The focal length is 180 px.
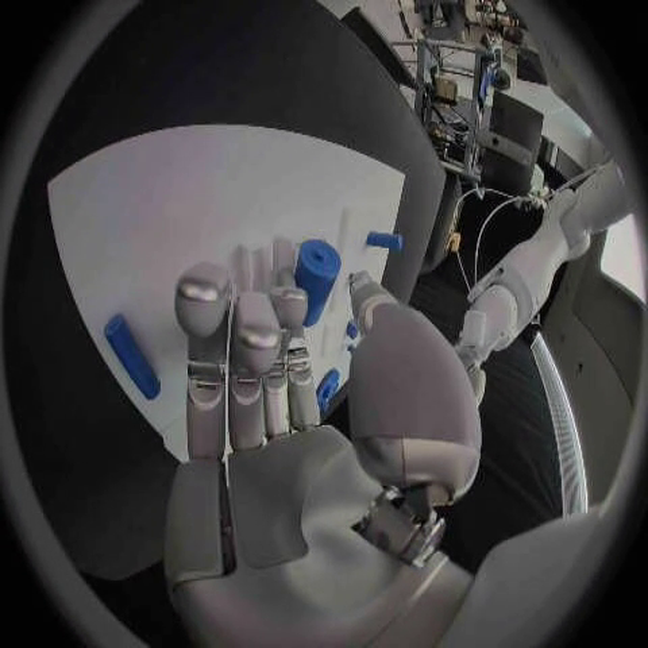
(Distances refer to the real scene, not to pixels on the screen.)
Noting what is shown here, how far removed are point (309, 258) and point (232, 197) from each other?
6.2 centimetres

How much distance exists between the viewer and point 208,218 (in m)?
0.091

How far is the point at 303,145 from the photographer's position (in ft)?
0.368

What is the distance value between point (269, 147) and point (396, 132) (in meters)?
0.199

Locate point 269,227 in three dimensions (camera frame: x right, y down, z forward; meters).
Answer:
(-0.037, -0.057, 0.125)

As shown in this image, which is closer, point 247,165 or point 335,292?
point 247,165

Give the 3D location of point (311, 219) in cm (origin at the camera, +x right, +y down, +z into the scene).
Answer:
(-0.7, -7.3, 14.9)

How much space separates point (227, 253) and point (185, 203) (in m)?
0.039

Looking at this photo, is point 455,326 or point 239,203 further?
point 455,326

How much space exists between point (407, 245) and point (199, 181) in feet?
1.375

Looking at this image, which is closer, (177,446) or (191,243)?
(191,243)

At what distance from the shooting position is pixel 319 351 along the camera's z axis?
0.264m

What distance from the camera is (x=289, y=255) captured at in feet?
0.494

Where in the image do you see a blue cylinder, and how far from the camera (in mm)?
[317, 277], 121 mm

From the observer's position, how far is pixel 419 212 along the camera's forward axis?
36.8 centimetres

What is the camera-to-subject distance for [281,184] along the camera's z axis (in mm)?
116

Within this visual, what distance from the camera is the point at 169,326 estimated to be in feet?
0.317

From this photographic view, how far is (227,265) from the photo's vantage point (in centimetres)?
11.4
